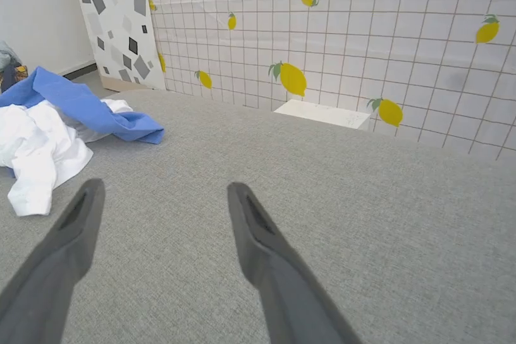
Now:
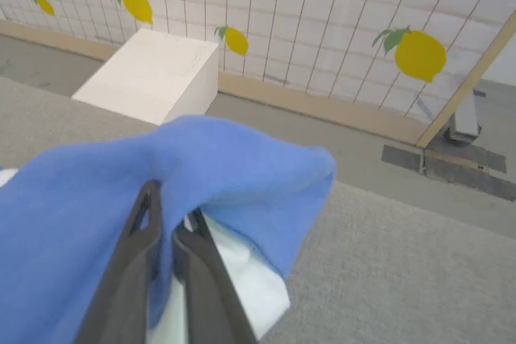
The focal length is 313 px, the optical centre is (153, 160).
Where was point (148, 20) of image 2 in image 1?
[300, 93]
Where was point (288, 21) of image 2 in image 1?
[448, 95]
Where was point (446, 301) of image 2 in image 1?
out of view
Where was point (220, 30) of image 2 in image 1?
[374, 102]
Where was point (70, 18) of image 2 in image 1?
[224, 90]
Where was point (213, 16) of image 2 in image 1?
[368, 90]
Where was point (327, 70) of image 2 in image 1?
[491, 143]
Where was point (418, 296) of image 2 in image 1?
out of view
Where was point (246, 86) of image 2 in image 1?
hidden
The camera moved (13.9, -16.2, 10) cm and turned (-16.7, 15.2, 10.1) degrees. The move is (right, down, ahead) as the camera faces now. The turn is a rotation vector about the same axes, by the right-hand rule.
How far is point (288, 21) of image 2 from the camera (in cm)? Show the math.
Match in image 1: (448, 95)
Lens distortion: too large to triangulate
Depth ≈ 60.3 cm
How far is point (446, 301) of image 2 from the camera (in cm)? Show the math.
Match in image 1: out of view, so can't triangulate
Depth ≈ 17.2 cm
